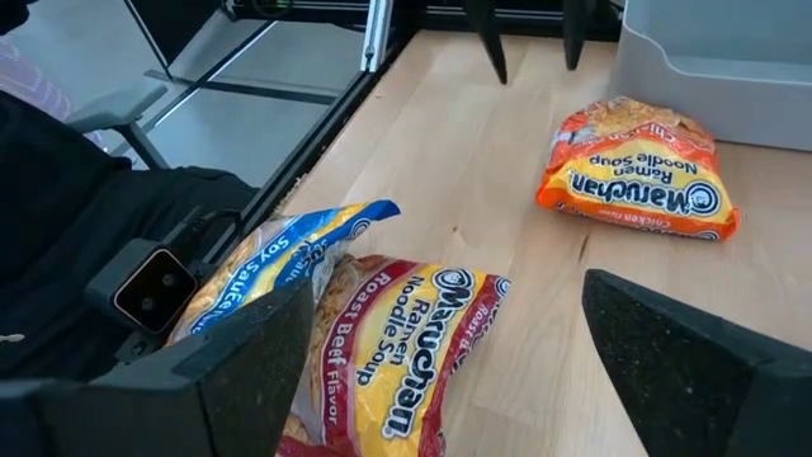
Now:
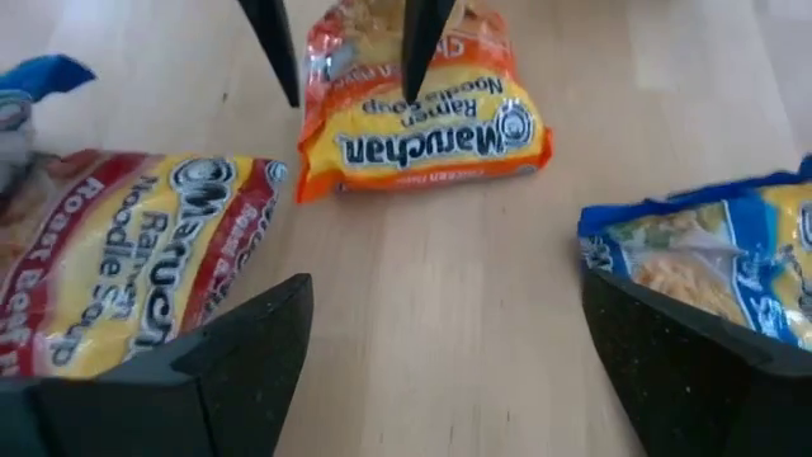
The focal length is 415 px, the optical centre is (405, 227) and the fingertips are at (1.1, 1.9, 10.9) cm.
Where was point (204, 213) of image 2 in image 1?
[454, 306]
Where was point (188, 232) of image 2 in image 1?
[444, 316]
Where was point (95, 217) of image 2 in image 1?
[385, 297]
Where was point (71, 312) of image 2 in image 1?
[367, 354]
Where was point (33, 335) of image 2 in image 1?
[347, 363]
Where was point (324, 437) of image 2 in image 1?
out of view
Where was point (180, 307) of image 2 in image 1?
[439, 364]
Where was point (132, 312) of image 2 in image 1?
[403, 362]
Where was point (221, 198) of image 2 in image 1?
[465, 298]
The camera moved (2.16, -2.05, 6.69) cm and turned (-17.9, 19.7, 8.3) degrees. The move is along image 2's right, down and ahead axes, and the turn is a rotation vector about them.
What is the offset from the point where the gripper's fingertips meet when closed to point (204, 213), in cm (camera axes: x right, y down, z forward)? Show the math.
Match in image 1: (454, 306)
Lens distortion: small
With the camera's turn undone = (454, 306) rotated by (17.9, -19.7, -8.3) degrees = (310, 177)
Disparity in x = 310 − 204 = 106 px
Pixels from centre = 310 − 405 = -95 px
Depth = (focal length × move right − pixels from centre × move ahead) ÷ disparity = (415 × 2.16 − (-95) × 6.69) ÷ 106 = (896.4 − (-635.55)) ÷ 106 = 1531.95 ÷ 106 = 14.5 cm
Right of the camera = (x − centre x) × depth ÷ focal length = (204 − 405) × 14.5 ÷ 415 = -7.0 cm
Down from the camera = (y − centre y) × depth ÷ focal length = (213 − 227) × 14.5 ÷ 415 = -0.5 cm
Offset = (right, down, depth) − fingertips = (-7.0, -0.5, 14.5) − (1.1, 1.9, 10.9) = (-8.1, -2.4, 3.6) cm
Between the fingers? no
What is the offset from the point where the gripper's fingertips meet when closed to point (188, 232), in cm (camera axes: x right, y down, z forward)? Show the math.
Match in image 1: (444, 316)
Lens distortion: small
With the camera's turn undone = (444, 316) rotated by (17.9, -19.7, -8.3) degrees = (302, 189)
Disparity in x = 302 − 188 = 114 px
Pixels from centre = 302 − 405 = -103 px
Depth = (focal length × move right − pixels from centre × move ahead) ÷ disparity = (415 × 2.16 − (-103) × 6.69) ÷ 114 = (896.4 − (-689.07)) ÷ 114 = 1585.47 ÷ 114 = 13.9 cm
Right of the camera = (x − centre x) × depth ÷ focal length = (188 − 405) × 13.9 ÷ 415 = -7.3 cm
Down from the camera = (y − centre y) × depth ÷ focal length = (232 − 227) × 13.9 ÷ 415 = 0.2 cm
Offset = (right, down, depth) − fingertips = (-7.3, 0.2, 13.9) − (1.1, 1.9, 10.9) = (-8.4, -1.7, 3.0) cm
Between the fingers? no
